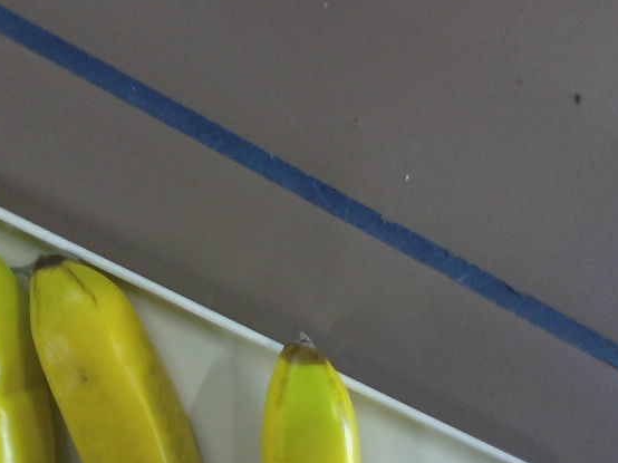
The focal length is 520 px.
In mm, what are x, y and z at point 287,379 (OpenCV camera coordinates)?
(-7, 50, 176)

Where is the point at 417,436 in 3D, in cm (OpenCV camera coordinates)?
(4.6, 8.7, 22.2)

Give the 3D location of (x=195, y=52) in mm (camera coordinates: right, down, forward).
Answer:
(-46, -73, 209)

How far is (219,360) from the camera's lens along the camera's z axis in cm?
21.3

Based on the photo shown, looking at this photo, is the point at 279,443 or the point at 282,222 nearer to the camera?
the point at 279,443

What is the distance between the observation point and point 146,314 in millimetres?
210

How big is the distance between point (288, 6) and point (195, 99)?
5.4 centimetres

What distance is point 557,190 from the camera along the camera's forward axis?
0.225 meters

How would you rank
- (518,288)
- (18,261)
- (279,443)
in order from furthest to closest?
1. (518,288)
2. (18,261)
3. (279,443)

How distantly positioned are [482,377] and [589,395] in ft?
0.161

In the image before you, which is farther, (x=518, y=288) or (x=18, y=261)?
(x=518, y=288)

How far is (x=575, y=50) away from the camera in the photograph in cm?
22.3

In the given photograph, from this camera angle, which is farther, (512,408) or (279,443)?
(512,408)

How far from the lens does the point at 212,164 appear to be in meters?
0.211

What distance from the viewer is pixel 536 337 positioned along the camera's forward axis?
22.7 cm

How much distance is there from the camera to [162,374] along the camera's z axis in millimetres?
198

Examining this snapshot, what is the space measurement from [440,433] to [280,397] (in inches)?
3.36

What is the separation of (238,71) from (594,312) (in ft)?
0.602

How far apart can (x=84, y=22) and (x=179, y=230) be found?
9.1cm

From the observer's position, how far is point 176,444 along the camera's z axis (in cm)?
18.8

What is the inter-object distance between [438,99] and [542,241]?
75 mm

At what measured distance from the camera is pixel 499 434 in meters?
0.227

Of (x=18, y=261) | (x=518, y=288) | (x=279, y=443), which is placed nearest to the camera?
(x=279, y=443)
